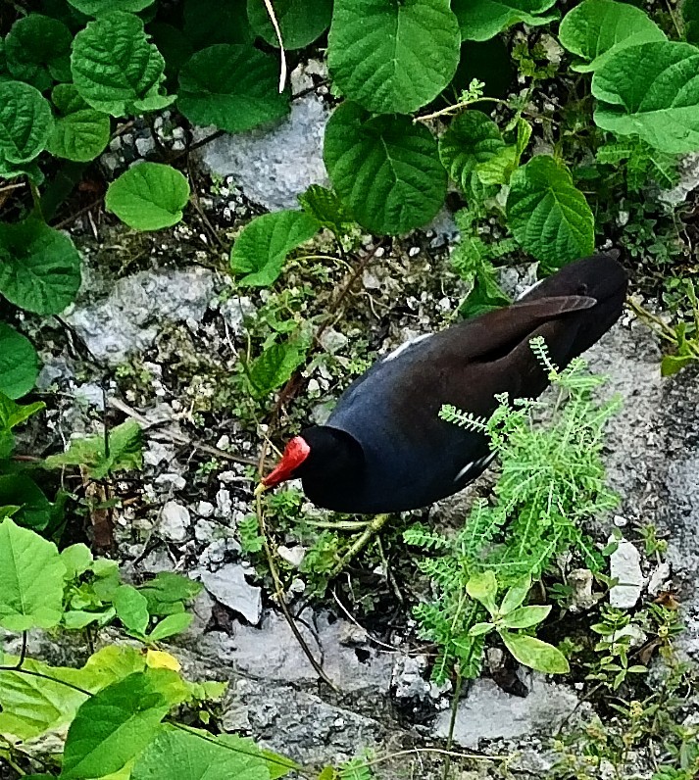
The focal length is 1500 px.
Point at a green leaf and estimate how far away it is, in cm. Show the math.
Position in the image: (384, 170)
Opposite edges: (334, 112), (428, 220)
Span in the image = sqrt((428 - 334)**2 + (220 - 112)**2) = 143 px
Actual span ~ 10.3 cm
Depth = focal length * actual span / span in the image = 1500 * 10.3 / 143 = 108.0 cm
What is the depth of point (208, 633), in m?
1.140
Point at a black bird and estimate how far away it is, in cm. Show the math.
Position in the image: (436, 373)
Opposite edges: (260, 488), (622, 270)
Span in the image = sqrt((622 - 260)**2 + (488 - 270)**2) = 423 px
Actual span ~ 28.5 cm
Depth = focal length * actual span / span in the image = 1500 * 28.5 / 423 = 101.1 cm
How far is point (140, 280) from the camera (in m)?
1.160
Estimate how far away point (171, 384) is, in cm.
115.6
